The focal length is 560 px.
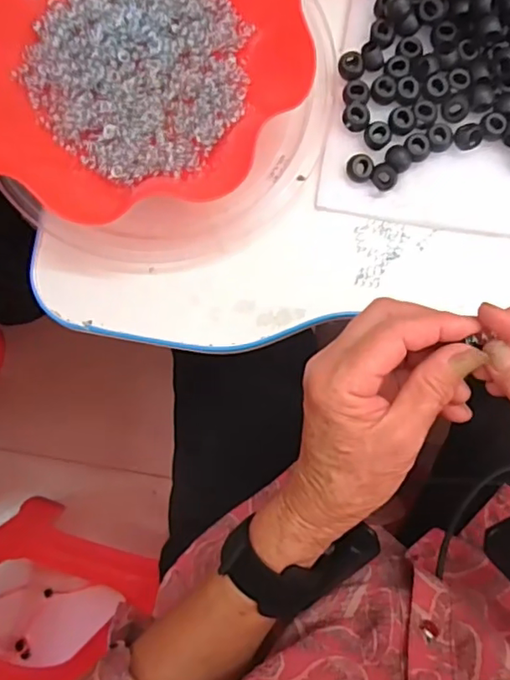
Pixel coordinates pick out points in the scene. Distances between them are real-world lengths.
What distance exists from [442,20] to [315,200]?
0.467 feet

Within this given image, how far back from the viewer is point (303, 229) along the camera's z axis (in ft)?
1.244

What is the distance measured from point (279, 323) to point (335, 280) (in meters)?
0.047

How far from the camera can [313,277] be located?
37.6cm

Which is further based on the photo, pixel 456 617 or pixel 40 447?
pixel 40 447

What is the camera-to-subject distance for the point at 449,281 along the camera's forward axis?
14.48 inches

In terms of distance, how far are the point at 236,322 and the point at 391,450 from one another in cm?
14.9

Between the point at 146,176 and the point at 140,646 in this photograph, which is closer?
the point at 140,646

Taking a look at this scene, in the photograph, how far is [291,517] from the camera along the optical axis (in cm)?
29.6

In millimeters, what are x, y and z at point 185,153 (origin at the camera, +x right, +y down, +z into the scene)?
(-43, -119, 372)

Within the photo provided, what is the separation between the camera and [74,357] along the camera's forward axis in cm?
118.2

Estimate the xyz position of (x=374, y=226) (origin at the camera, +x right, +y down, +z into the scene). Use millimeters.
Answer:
(81, -75, 371)

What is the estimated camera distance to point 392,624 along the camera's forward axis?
33.8 cm

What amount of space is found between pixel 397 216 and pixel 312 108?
91 mm

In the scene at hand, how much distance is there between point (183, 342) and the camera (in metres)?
0.381

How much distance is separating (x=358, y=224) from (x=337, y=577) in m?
0.226

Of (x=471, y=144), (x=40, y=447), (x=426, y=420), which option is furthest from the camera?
(x=40, y=447)

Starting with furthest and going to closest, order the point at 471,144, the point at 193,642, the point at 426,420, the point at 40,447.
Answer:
1. the point at 40,447
2. the point at 471,144
3. the point at 193,642
4. the point at 426,420

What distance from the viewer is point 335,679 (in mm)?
300

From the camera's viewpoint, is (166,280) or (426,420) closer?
(426,420)

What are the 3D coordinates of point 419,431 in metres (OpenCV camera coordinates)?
(0.082, 0.046, 0.273)

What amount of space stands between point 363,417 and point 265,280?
14.1cm

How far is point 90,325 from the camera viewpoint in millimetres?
389
